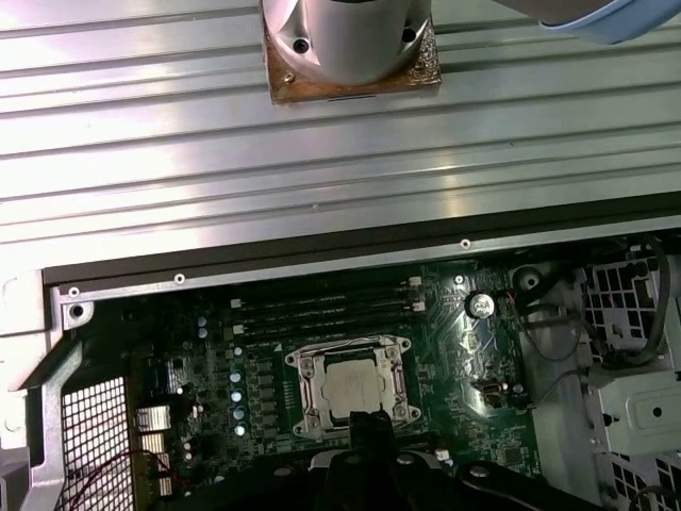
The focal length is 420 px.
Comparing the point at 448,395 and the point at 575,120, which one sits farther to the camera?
the point at 575,120

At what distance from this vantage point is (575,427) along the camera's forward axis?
353mm

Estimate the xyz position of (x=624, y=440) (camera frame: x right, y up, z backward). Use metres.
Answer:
(0.180, -0.113, -0.264)

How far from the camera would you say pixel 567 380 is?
357mm

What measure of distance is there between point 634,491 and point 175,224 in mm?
434

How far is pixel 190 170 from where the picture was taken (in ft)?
1.25

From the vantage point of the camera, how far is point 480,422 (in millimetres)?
339

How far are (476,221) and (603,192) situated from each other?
10.30 inches

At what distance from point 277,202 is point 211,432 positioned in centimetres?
19.9

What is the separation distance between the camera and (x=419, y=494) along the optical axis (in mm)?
96

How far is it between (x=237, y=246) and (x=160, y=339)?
18.3 cm

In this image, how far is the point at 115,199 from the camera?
377mm

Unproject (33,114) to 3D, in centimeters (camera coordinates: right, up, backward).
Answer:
(-28.2, 13.5, -38.3)

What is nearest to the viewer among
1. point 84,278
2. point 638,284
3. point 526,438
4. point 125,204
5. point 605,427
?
point 84,278

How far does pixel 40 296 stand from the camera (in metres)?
0.19

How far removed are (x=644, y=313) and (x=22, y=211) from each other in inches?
20.04

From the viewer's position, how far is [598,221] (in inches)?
8.09

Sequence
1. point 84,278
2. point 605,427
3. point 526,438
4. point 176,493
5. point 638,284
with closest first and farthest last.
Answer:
point 84,278 < point 605,427 < point 638,284 < point 176,493 < point 526,438

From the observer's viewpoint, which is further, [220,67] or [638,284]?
[220,67]

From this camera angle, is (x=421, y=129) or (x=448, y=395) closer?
(x=448, y=395)

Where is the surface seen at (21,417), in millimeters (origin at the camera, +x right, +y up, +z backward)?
(-154, -76, -202)

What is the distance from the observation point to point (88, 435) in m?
0.25

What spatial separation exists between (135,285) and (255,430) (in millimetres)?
185
